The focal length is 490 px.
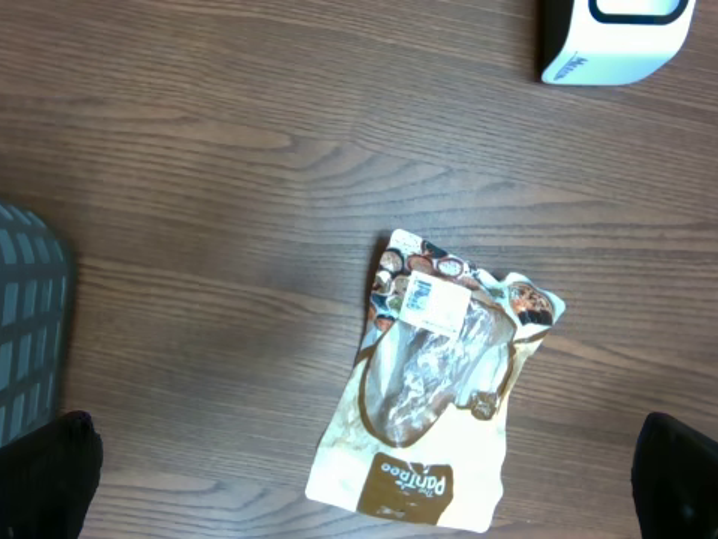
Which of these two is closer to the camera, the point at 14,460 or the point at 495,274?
the point at 14,460

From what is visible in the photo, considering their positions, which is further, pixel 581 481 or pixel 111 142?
pixel 581 481

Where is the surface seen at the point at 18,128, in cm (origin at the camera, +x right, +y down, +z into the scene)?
(-26.2, -10.9, 36.3)

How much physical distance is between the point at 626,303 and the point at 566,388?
0.089 meters

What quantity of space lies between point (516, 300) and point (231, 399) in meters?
0.241

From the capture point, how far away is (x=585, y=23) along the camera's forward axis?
13.44 inches

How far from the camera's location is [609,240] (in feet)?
1.366

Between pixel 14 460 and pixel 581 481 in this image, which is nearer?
pixel 14 460

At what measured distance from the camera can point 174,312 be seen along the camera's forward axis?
15.00 inches

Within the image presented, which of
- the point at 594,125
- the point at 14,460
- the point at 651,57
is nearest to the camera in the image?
the point at 14,460

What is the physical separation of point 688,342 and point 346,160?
1.102 ft

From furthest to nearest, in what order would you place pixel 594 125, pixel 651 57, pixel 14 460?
pixel 594 125
pixel 651 57
pixel 14 460

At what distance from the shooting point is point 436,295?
368 mm

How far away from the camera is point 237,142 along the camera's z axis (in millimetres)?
381

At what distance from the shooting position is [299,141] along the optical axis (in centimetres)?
38.6

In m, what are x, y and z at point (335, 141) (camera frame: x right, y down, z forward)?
(-0.019, -0.102, 0.389)

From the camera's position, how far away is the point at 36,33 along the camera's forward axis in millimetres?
362

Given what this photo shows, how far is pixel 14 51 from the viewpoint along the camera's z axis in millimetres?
361

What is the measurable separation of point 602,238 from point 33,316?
428 mm

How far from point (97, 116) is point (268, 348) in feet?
0.735

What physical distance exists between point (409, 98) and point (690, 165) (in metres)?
0.251

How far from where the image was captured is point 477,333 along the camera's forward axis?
1.239ft

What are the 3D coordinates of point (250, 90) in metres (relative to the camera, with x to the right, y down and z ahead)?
(-0.086, -0.141, 0.380)
